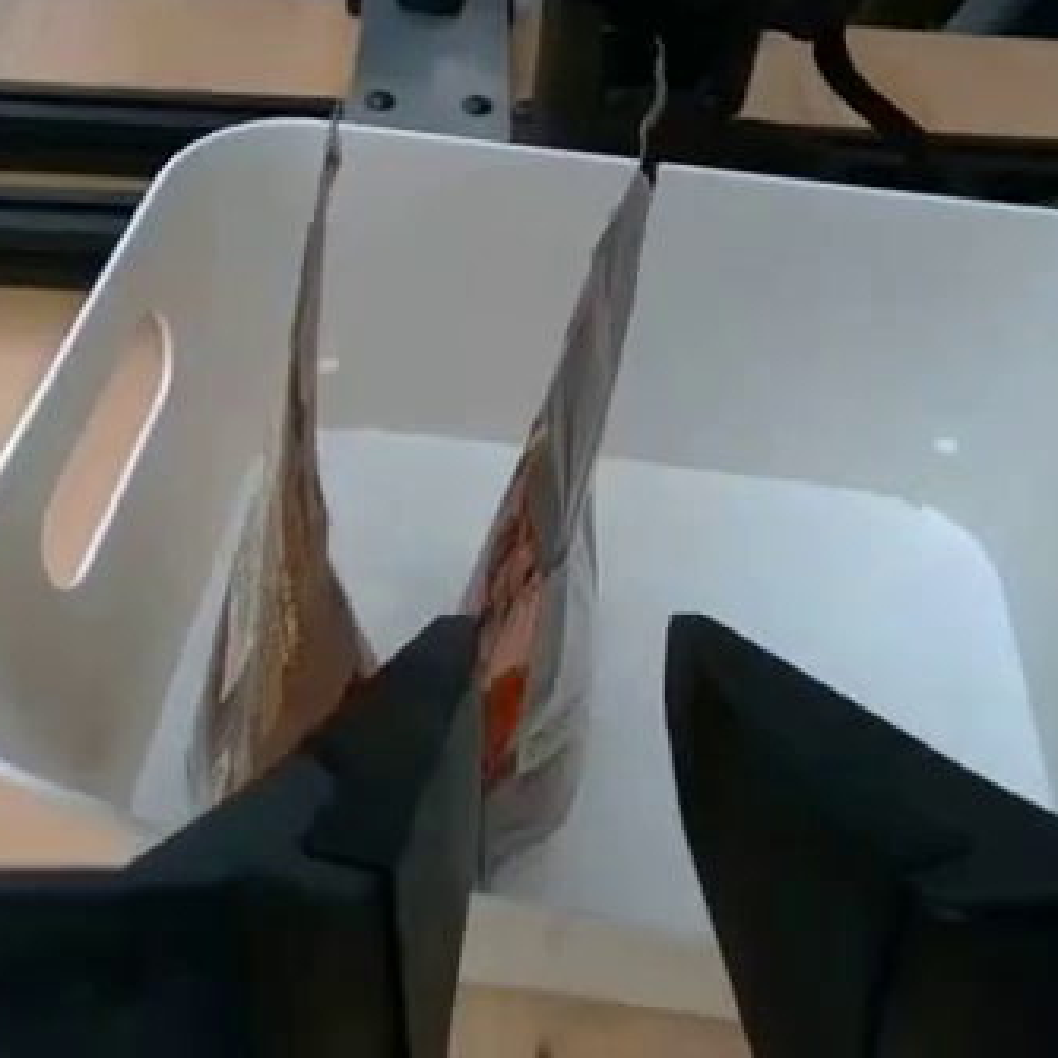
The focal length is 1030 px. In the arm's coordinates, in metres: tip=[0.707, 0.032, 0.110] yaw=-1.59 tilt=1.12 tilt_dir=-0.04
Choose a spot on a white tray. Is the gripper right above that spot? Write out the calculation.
White tray: pixel (55, 600)
Spot straight below the gripper: (517, 963)
Gap right in the image ≈ -0.074 m
Gap up in the image ≈ 0.036 m
Image right, in the arm's axes = (cos(yaw), sin(yaw)) = (cos(-1.59), sin(-1.59)) = (-0.019, -1.000)
Image up, in the arm's axes = (-sin(yaw), cos(yaw)) = (1.000, -0.019)
Move = gap right × image right + gap up × image up = -0.074 × (-0.019, -1.000) + 0.036 × (1.000, -0.019) = (0.037, 0.073) m
Goal = tip + move = (0.707, 0.032) + (0.037, 0.073) = (0.744, 0.105) m
Distance to move = √(0.037² + 0.073²) = 0.082 m
Lined up (within 0.02 m)? 0.082 ≥ 0.02, so no
